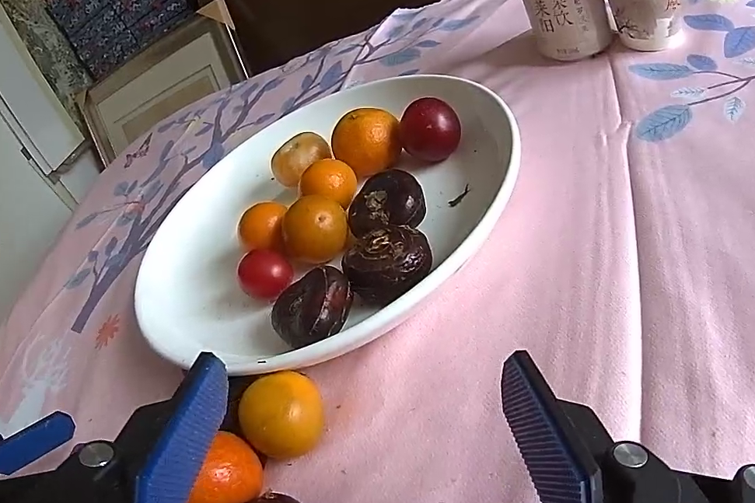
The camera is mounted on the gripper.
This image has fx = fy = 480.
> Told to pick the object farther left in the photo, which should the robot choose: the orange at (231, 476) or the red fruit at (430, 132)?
The orange
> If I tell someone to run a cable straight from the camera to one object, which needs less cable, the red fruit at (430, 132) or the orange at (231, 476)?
The orange
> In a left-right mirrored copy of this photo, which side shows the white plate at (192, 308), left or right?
Right
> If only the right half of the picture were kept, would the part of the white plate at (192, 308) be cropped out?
Yes
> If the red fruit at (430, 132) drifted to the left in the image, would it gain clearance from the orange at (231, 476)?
No
